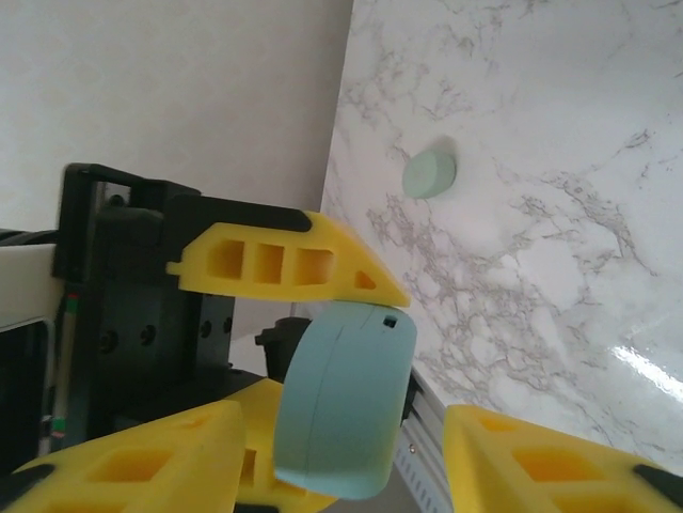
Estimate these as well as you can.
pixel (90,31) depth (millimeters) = 531
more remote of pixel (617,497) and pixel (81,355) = pixel (81,355)
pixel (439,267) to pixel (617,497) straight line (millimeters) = 365
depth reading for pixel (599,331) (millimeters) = 265
